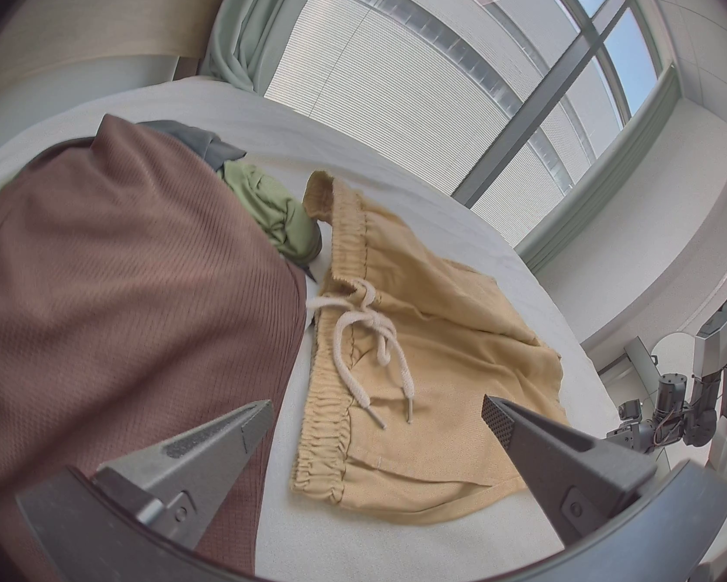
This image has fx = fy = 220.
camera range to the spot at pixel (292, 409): 13 centimeters
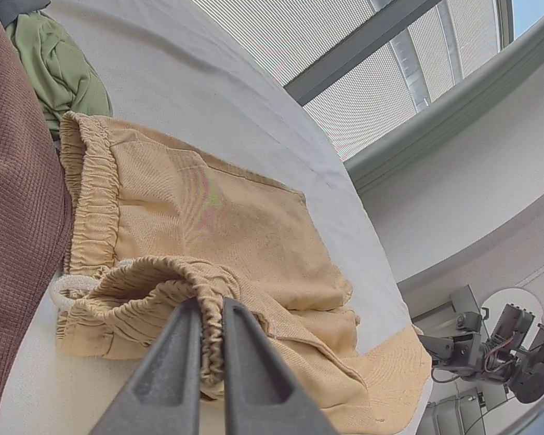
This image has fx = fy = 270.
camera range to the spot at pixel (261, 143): 55 centimeters
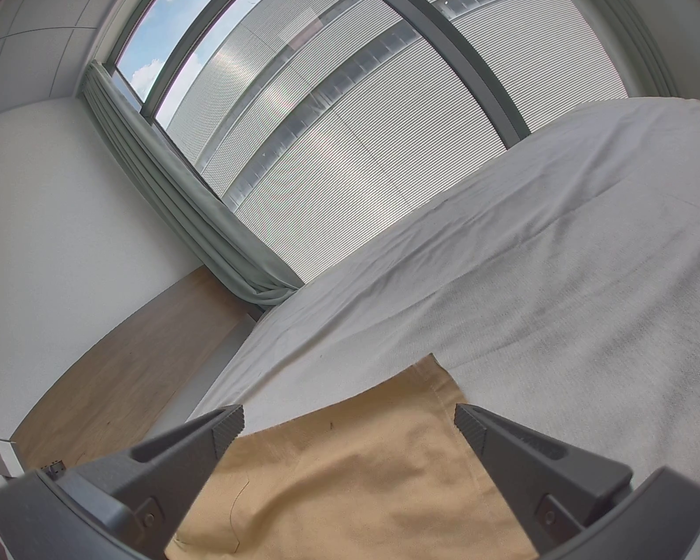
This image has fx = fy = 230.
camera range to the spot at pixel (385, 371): 27 centimeters
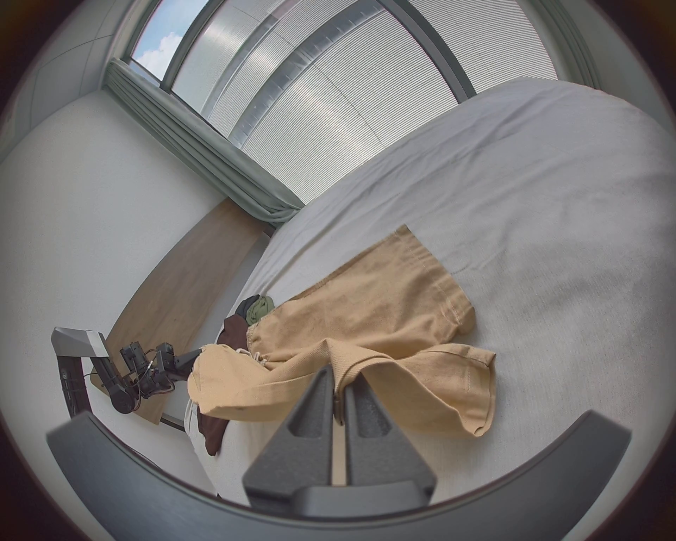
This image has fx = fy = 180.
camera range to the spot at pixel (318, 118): 92 centimeters
